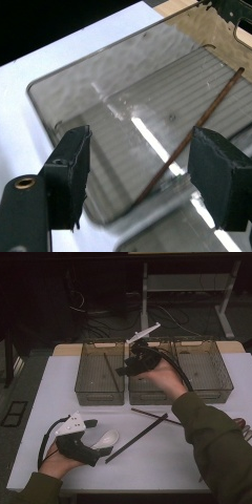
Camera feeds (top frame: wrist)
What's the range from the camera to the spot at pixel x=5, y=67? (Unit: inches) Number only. 14.0
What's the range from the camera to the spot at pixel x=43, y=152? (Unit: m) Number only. 0.271
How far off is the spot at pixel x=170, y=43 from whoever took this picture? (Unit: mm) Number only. 296
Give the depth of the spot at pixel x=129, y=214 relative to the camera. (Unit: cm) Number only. 15.7
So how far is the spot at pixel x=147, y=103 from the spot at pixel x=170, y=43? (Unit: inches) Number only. 3.3
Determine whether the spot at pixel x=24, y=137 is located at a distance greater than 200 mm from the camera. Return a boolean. true
